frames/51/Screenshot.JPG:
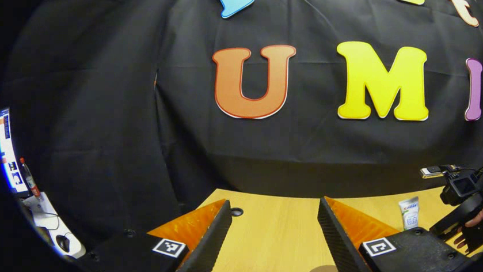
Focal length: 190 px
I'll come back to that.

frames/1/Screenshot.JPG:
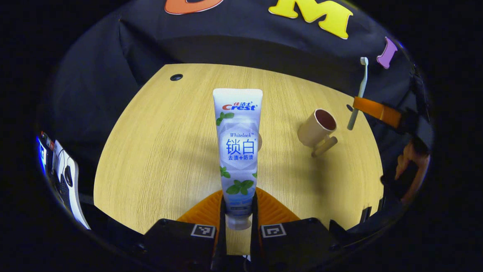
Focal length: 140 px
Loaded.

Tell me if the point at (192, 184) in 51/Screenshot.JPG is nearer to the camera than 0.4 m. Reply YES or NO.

NO

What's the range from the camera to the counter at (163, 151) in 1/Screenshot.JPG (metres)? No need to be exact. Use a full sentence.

Seen from the camera, the counter at (163, 151) in 1/Screenshot.JPG lies at a depth of 0.27 m.

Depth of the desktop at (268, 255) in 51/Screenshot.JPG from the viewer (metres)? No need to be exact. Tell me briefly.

The depth of the desktop at (268, 255) in 51/Screenshot.JPG is 0.35 m.

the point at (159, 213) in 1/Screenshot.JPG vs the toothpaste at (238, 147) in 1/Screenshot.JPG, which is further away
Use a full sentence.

When the point at (159, 213) in 1/Screenshot.JPG and the toothpaste at (238, 147) in 1/Screenshot.JPG are compared by camera distance, the farther is the point at (159, 213) in 1/Screenshot.JPG.

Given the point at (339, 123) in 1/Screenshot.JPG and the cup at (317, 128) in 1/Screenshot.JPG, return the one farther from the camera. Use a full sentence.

Comparing the point at (339, 123) in 1/Screenshot.JPG with the cup at (317, 128) in 1/Screenshot.JPG, the object at greater depth is the point at (339, 123) in 1/Screenshot.JPG.

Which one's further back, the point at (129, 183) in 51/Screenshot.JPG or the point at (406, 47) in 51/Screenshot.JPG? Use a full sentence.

Comparing the point at (406, 47) in 51/Screenshot.JPG and the point at (129, 183) in 51/Screenshot.JPG, the more distant object is the point at (129, 183) in 51/Screenshot.JPG.

